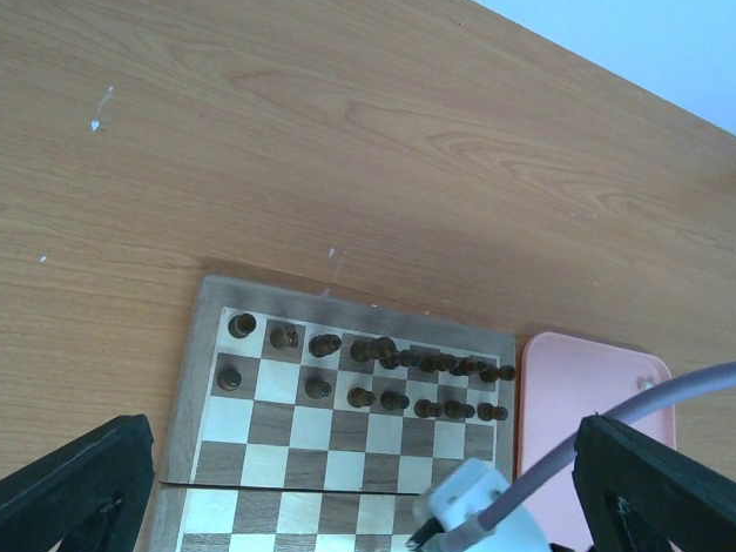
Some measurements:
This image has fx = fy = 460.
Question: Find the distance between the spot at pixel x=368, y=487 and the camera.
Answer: 349 mm

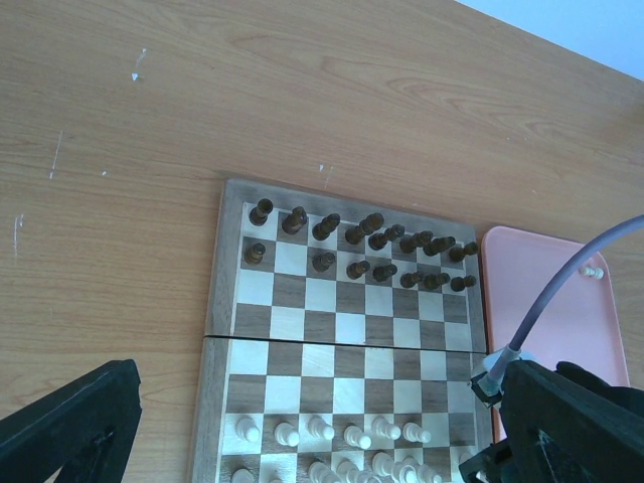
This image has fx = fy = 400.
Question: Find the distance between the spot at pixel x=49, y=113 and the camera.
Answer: 343 mm

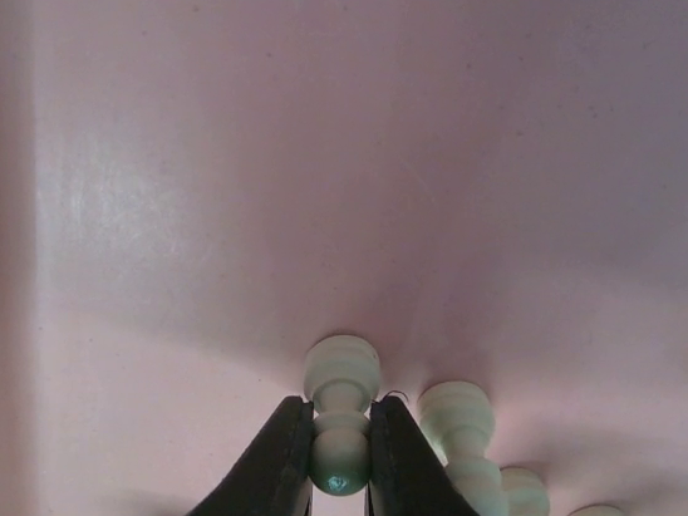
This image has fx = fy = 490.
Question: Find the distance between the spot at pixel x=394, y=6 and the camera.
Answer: 69 mm

